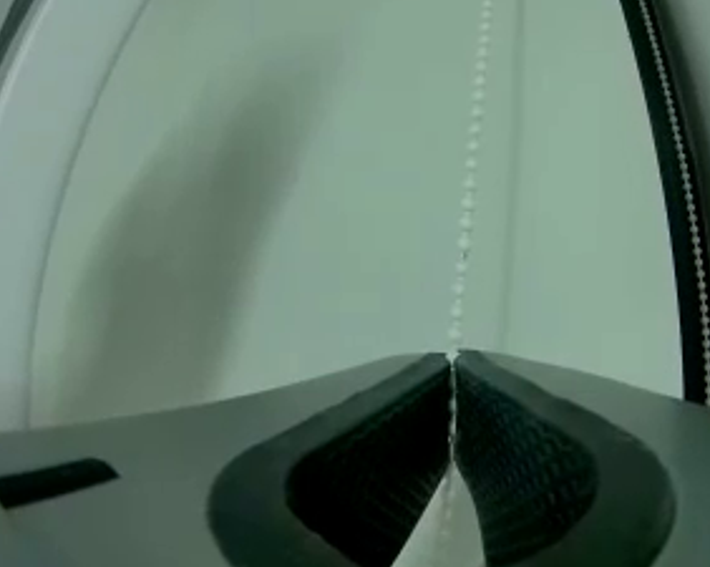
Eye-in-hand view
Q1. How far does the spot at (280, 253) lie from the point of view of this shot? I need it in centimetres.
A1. 33.6cm

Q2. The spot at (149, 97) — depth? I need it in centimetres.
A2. 52.5cm

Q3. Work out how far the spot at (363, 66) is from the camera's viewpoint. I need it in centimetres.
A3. 31.9cm

